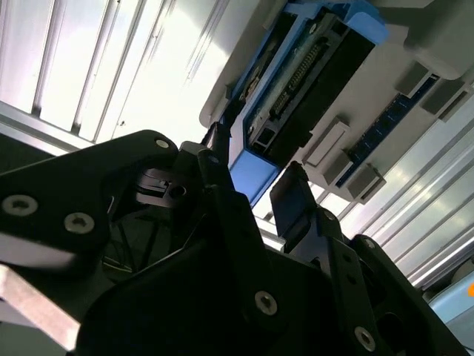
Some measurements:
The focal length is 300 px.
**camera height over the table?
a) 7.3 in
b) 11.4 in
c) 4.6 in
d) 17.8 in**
b)

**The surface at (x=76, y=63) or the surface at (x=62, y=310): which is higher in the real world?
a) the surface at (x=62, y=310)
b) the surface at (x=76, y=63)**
a)

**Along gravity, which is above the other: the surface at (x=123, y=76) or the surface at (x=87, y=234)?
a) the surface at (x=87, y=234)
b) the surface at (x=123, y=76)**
a)

